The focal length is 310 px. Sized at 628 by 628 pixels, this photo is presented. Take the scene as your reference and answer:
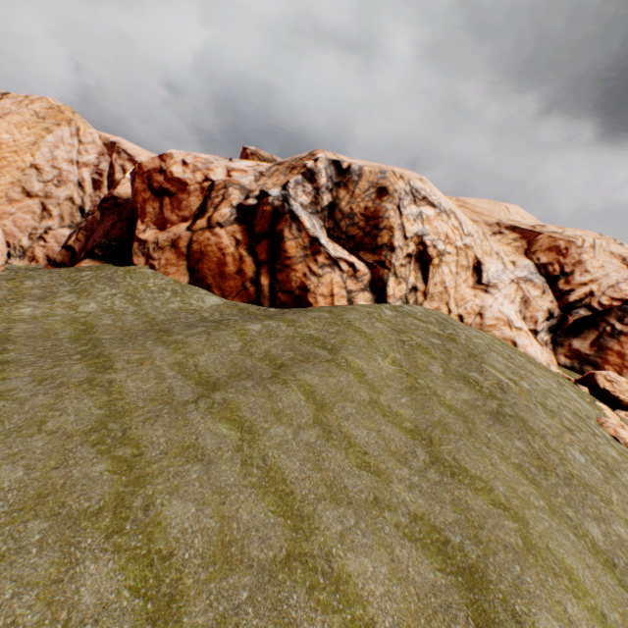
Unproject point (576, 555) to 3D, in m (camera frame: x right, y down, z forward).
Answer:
(7.77, 7.16, 9.29)

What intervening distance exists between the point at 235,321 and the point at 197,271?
344 inches

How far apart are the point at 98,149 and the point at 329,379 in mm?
60254

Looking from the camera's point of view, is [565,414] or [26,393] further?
[565,414]

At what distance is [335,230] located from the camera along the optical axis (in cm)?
2616

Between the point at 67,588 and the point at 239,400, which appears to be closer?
the point at 67,588

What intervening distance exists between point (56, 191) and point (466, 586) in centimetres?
6622

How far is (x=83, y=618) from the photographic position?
17.2 ft

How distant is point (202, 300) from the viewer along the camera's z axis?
24.2 m

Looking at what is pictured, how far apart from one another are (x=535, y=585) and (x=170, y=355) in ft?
46.8

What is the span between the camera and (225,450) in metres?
9.14

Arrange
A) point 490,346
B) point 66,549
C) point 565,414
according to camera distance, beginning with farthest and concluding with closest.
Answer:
point 490,346
point 565,414
point 66,549

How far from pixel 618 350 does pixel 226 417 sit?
142 ft

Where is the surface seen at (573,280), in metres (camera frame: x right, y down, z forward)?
(27.64, -3.60, 33.44)

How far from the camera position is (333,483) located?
9.01 metres

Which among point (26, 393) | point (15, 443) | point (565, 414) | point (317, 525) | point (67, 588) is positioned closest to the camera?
point (67, 588)

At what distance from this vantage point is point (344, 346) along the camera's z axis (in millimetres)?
16688

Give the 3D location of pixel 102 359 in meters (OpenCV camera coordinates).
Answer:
(-8.81, 1.90, 13.08)

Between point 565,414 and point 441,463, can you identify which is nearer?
point 441,463

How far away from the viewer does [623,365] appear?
33.9 m

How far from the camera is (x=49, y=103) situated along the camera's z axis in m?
52.7

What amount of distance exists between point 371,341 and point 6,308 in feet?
68.9

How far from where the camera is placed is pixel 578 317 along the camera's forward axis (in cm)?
3356
